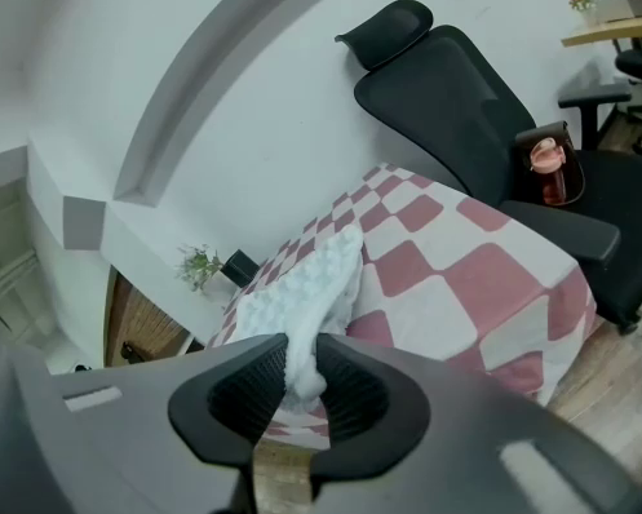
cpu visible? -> no
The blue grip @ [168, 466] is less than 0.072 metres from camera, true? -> not in this picture
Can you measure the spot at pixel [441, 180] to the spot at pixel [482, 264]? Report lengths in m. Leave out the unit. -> 0.659
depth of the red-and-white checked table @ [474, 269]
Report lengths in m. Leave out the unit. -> 0.168
